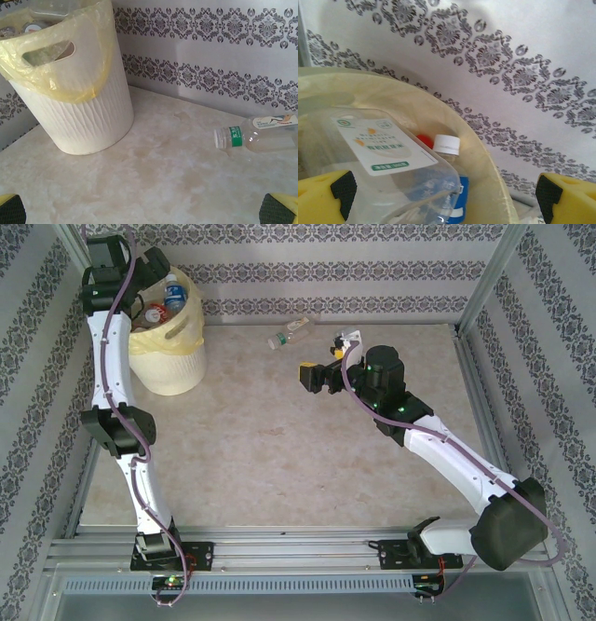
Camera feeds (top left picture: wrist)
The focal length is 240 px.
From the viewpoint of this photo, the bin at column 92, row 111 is 495 millimetres away.
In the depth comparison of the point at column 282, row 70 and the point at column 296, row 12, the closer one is the point at column 296, row 12.
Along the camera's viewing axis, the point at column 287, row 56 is 445 millimetres out.
